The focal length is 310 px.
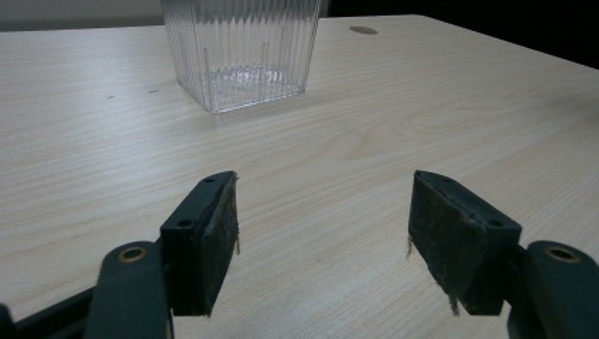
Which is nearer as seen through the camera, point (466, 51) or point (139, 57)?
point (139, 57)

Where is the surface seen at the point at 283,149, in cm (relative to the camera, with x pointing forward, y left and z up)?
(21.7, 1.2, 1.5)

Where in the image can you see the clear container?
(240, 48)

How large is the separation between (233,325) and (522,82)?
1.474ft

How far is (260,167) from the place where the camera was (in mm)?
198

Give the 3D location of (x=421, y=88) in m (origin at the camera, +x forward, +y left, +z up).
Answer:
(0.338, -0.135, 0.090)

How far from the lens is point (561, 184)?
221 millimetres

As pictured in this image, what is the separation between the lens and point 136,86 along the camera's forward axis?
26.7 centimetres

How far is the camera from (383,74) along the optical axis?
359mm

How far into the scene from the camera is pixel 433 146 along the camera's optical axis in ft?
0.799

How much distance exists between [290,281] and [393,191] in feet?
0.306

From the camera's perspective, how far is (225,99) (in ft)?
0.798

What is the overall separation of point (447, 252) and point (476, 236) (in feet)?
0.045

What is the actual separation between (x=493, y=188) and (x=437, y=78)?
204 millimetres

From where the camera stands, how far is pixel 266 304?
127mm

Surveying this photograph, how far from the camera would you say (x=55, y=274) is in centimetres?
12.6

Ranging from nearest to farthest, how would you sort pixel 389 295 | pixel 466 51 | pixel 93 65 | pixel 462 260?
pixel 462 260
pixel 389 295
pixel 93 65
pixel 466 51

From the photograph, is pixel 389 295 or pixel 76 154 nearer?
pixel 389 295
